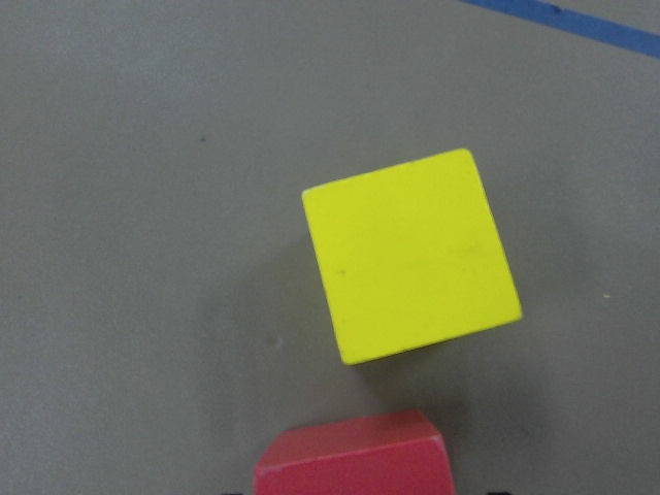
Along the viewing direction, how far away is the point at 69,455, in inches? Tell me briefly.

The point at 69,455 appears at a camera distance of 6.9 in.

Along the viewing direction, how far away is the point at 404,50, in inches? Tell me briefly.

The point at 404,50 appears at a camera distance of 7.5 in.

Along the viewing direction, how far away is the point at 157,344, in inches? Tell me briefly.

The point at 157,344 appears at a camera distance of 7.1 in.

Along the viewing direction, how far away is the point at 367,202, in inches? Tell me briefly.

The point at 367,202 appears at a camera distance of 5.2 in.

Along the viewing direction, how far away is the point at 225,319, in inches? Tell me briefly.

The point at 225,319 appears at a camera distance of 7.1 in.

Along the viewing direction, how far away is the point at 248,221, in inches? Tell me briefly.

The point at 248,221 appears at a camera distance of 7.3 in.

